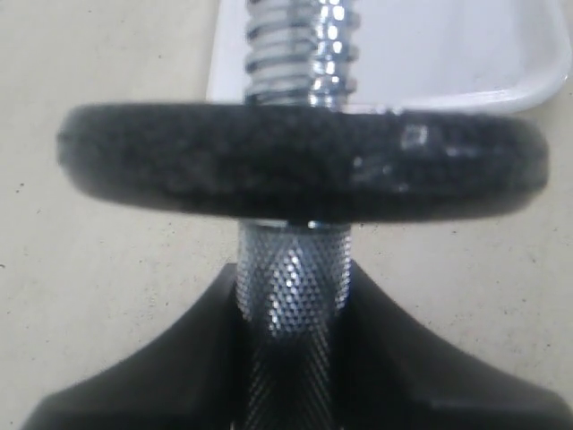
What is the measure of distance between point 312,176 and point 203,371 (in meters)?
0.03

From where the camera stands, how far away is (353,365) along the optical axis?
0.305 feet

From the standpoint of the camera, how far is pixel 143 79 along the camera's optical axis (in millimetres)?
341

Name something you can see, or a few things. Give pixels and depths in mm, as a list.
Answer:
- knurled bar [292, 287]: 91 mm
- disc [305, 162]: 65 mm

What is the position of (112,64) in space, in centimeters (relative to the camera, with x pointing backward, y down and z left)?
(-36.1, -10.6, 14.0)

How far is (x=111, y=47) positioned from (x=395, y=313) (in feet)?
1.18

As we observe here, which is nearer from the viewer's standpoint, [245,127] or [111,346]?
[245,127]

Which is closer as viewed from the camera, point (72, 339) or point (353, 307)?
point (353, 307)

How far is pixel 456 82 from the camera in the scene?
25.5 cm

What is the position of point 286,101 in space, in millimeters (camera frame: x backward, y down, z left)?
(-90, -19, 0)

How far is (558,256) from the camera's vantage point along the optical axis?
0.654 feet

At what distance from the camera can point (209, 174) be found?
0.07 meters

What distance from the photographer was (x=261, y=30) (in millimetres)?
92

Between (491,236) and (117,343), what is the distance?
0.20 metres

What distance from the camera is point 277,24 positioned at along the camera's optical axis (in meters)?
0.09

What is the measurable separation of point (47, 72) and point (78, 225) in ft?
0.55

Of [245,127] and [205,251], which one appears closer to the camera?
[245,127]

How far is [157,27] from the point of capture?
365 mm
